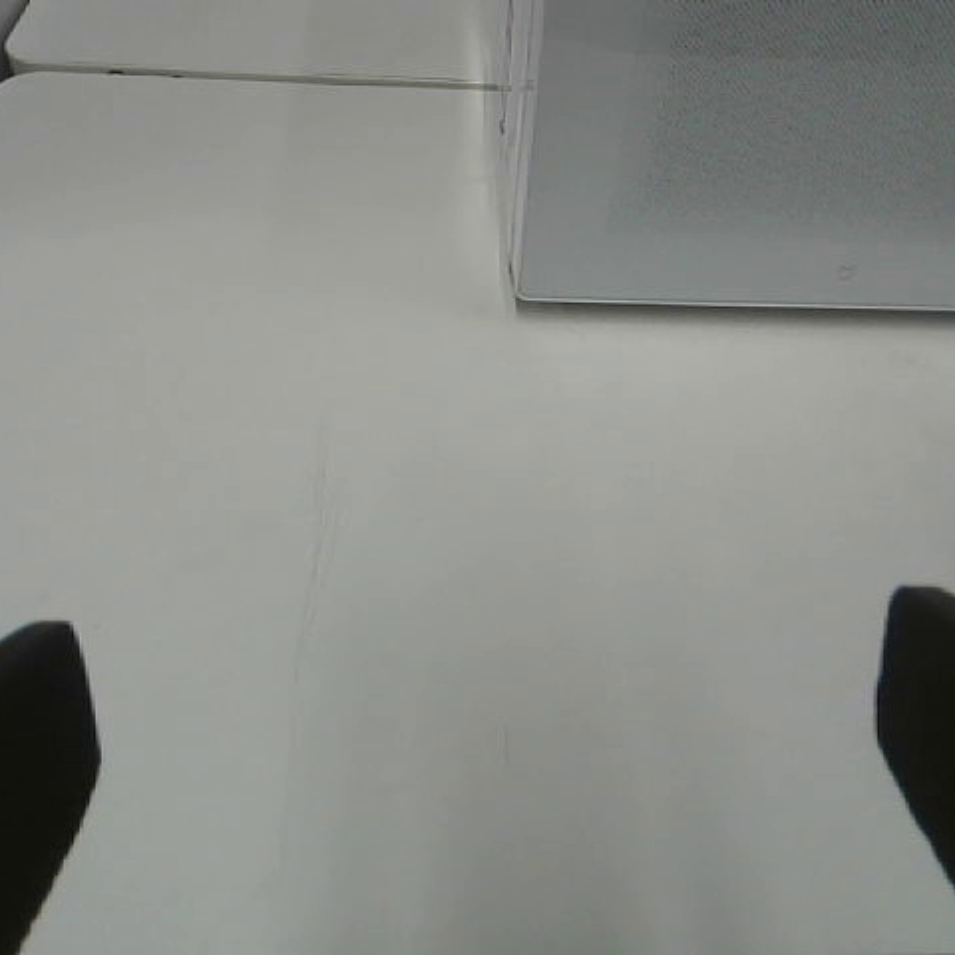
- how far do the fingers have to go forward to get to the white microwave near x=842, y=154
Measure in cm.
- roughly 37.0 cm
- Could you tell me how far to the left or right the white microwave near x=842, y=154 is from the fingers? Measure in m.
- 0.168 m right
